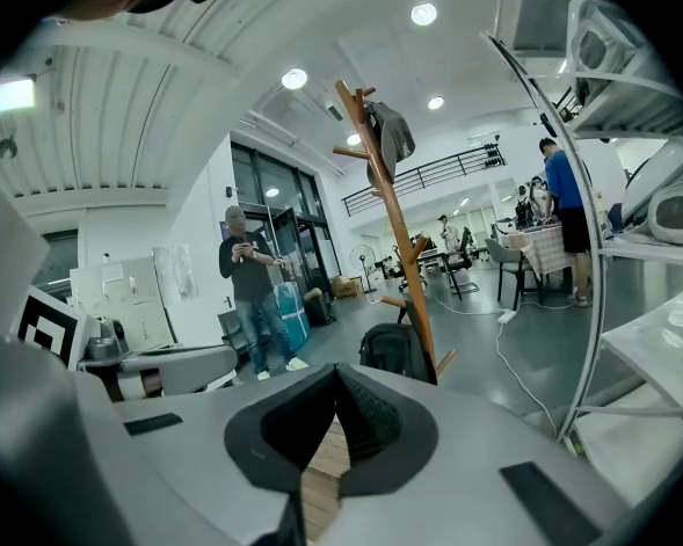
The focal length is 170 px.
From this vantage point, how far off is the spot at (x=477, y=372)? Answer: About 91.9 cm.
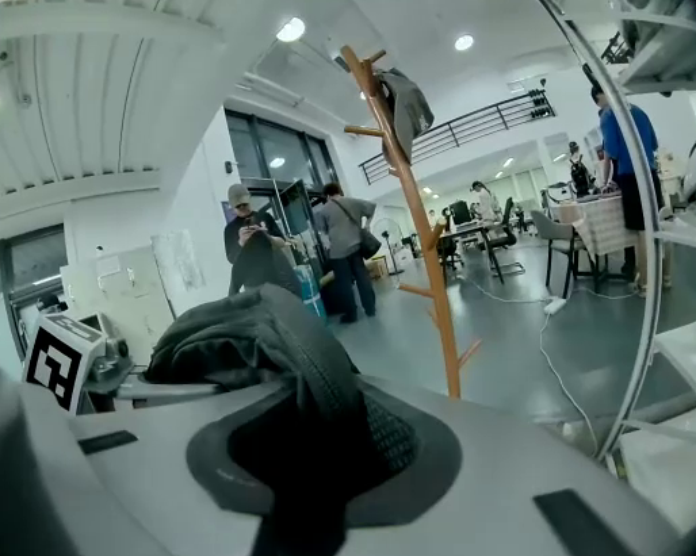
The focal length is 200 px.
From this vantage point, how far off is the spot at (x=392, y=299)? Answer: About 323.2 cm.
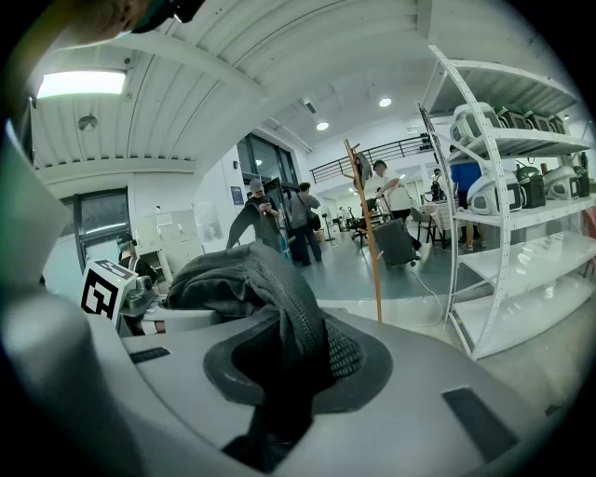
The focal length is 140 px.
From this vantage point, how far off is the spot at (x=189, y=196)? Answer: About 210.5 cm.
